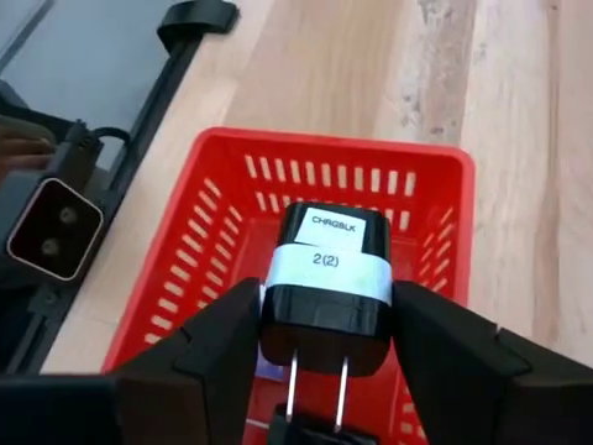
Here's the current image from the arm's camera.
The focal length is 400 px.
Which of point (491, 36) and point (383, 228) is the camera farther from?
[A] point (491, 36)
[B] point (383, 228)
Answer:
[A] point (491, 36)
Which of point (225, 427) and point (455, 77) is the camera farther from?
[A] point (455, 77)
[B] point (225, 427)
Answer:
[A] point (455, 77)
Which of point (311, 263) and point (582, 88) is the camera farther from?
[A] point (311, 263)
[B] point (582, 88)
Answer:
[B] point (582, 88)
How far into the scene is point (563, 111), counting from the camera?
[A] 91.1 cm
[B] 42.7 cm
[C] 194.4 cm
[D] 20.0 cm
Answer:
[D] 20.0 cm
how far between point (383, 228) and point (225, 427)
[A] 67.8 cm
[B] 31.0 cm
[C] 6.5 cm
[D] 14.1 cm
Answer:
[C] 6.5 cm
